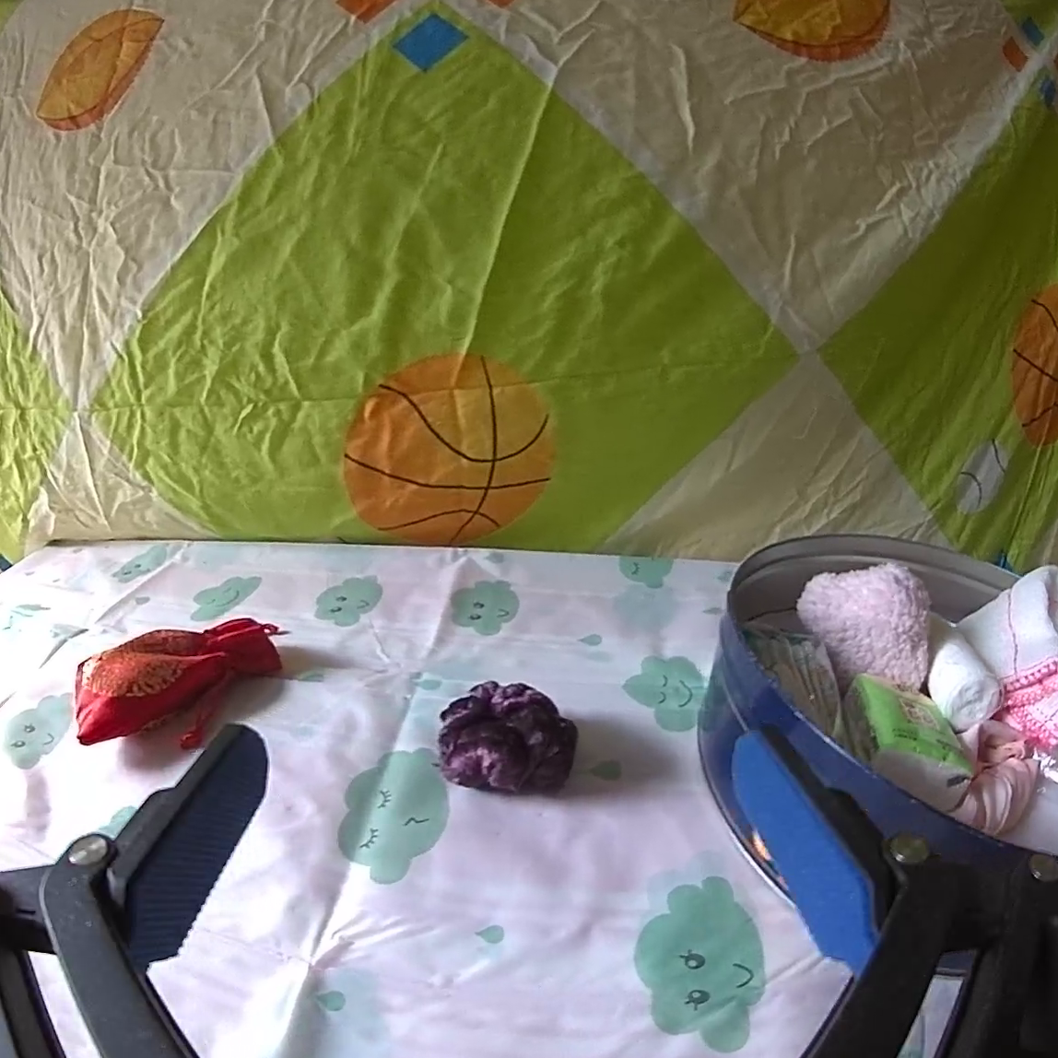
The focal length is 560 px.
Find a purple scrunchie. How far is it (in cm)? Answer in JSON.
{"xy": [501, 739], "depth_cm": 20.6}
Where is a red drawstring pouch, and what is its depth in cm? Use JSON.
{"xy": [133, 686], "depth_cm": 22.8}
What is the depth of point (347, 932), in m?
0.155
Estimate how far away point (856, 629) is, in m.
0.228
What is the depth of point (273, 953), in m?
0.143
